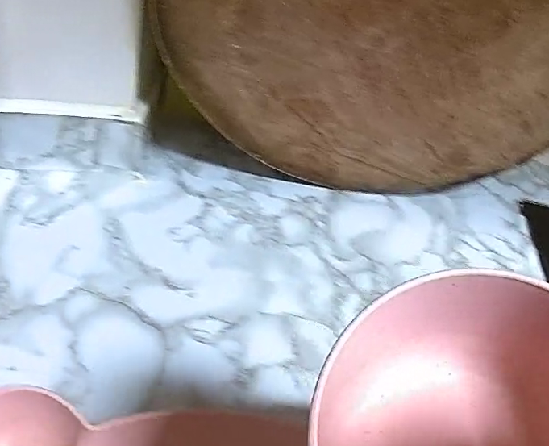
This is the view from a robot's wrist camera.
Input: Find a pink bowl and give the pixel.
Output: (488, 423)
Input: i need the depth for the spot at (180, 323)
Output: 39.0 cm
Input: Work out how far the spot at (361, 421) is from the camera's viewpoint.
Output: 18.1 cm
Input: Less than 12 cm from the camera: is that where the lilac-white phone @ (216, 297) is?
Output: Not in view
